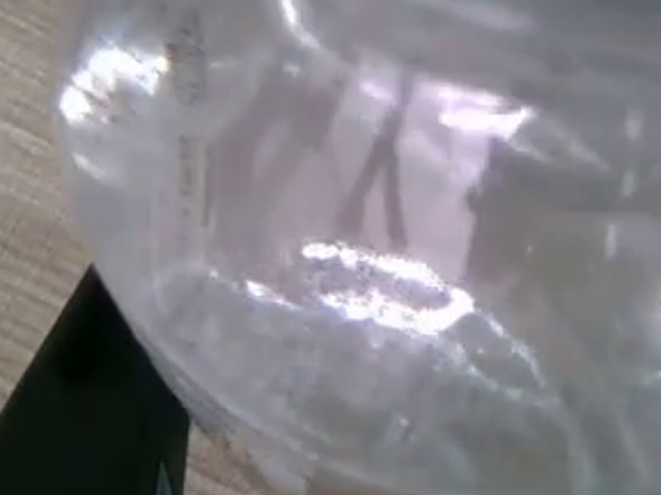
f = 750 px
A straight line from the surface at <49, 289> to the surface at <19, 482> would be 137 millimeters long.
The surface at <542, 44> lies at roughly 229 millimeters from the camera.
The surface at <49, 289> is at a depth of 200 millimeters.
